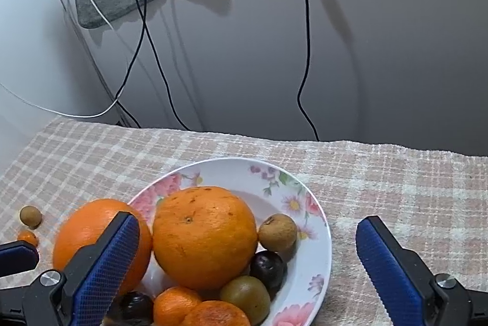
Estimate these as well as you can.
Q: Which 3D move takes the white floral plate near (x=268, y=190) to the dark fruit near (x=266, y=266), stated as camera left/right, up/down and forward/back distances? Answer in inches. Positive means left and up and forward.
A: [0, -2, -2]
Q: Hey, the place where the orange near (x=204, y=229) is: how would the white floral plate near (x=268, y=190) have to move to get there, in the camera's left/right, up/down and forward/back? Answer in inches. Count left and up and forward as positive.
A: [2, -1, -2]
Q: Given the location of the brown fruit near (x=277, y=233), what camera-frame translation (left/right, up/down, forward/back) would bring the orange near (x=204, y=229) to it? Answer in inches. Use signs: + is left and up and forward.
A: [-2, 0, 0]
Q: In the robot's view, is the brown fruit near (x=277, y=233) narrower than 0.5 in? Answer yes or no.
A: no
